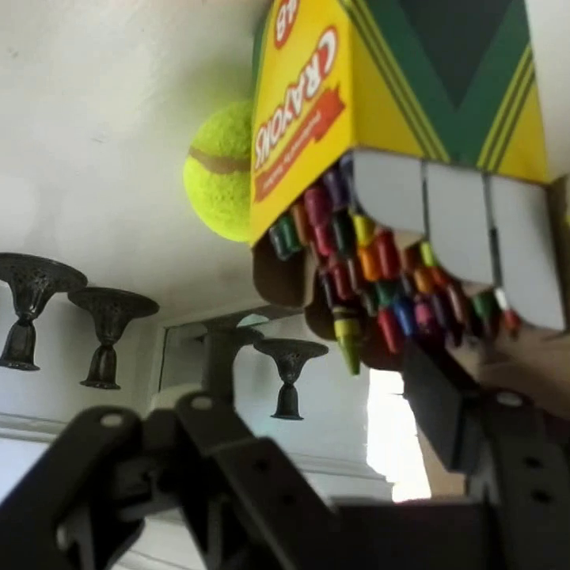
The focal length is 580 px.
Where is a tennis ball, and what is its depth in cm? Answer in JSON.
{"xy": [215, 171], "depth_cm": 24.1}
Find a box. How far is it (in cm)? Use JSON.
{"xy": [398, 88], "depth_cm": 13.1}
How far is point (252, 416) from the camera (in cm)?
72.5
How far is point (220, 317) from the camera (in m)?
0.569
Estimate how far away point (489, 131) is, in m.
0.135
